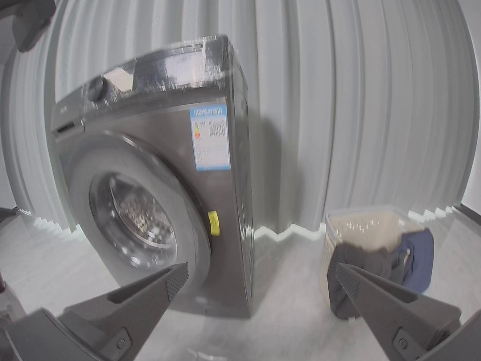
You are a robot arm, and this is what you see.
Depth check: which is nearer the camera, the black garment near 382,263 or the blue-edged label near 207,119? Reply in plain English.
Checking the black garment near 382,263 against the blue-edged label near 207,119, the one with less depth is the blue-edged label.
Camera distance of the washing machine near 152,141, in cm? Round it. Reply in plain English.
In camera coordinates, the washing machine near 152,141 has a depth of 27 cm.
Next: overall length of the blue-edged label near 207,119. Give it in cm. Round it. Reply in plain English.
The maximum extent of the blue-edged label near 207,119 is roughly 12 cm.
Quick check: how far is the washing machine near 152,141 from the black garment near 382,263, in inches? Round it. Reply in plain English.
The straight-line distance between the washing machine near 152,141 and the black garment near 382,263 is 25 in.
